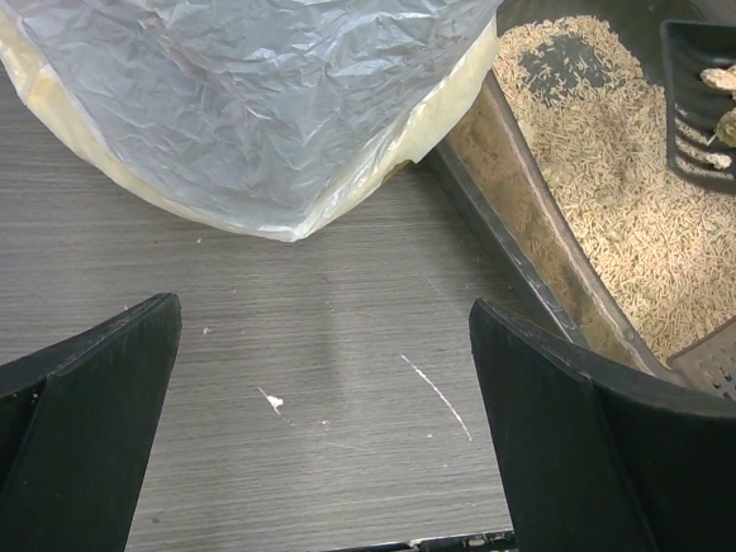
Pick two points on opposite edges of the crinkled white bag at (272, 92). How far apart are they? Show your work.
Physical size ≈ 26.2 cm
Opposite edges: (18, 92), (476, 92)
Size in pixels = 476 − 18 = 458 px
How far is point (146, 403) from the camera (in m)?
0.12
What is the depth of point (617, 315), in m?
0.29
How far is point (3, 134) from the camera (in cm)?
35.8
